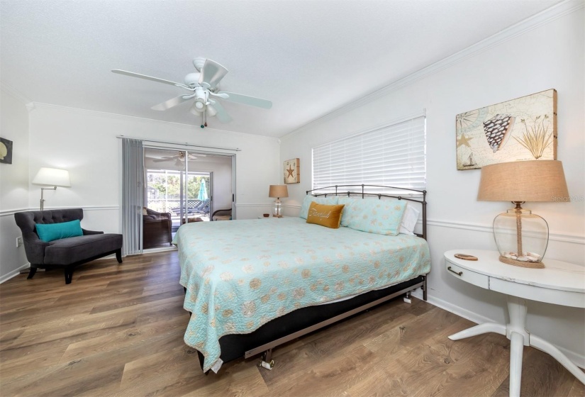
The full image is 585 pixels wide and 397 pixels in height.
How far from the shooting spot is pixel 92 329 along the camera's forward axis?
187cm

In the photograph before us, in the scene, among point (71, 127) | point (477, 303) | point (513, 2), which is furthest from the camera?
point (71, 127)

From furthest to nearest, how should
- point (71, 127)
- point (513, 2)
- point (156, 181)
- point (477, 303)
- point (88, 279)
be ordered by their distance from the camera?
point (156, 181) > point (71, 127) > point (88, 279) > point (477, 303) > point (513, 2)

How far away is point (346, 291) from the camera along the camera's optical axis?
171 centimetres

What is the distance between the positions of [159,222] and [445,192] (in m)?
4.93

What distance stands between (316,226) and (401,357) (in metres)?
1.64

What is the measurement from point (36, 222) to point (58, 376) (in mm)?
2712

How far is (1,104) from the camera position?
2.78 meters

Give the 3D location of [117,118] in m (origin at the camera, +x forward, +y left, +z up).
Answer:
(3.92, 3.18, 1.46)

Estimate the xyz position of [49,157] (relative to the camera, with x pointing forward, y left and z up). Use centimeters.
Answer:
(349, 391, 67)

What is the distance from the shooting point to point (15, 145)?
3057mm

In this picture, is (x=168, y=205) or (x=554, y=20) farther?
(x=168, y=205)

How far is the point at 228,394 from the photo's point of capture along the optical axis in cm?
127

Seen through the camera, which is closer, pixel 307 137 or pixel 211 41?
pixel 211 41

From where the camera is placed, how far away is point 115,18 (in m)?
1.72

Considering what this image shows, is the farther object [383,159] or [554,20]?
[383,159]

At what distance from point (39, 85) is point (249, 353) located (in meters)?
4.15

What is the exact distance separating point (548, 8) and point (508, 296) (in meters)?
2.18

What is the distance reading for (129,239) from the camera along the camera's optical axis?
158 inches

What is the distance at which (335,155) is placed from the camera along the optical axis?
3744 millimetres

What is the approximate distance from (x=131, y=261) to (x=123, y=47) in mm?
3214

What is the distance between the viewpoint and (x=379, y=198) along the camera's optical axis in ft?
9.53

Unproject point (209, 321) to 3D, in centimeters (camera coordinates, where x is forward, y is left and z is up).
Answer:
(119, 46, -68)
